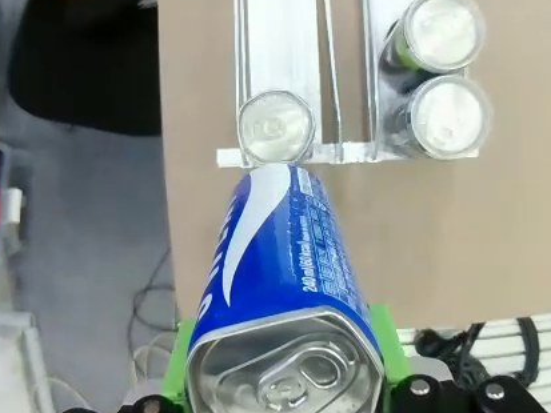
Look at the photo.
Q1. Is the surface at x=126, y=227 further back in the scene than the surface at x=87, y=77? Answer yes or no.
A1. Yes.

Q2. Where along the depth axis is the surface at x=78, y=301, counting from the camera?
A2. 1.47m.

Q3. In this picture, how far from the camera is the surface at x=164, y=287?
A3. 1.43m.

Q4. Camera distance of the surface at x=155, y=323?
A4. 1.45m.

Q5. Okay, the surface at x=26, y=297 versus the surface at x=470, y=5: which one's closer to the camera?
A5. The surface at x=470, y=5.

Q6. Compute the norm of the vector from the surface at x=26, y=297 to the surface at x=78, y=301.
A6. 0.21m.

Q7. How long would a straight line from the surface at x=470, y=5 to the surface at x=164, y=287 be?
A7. 1.30m.

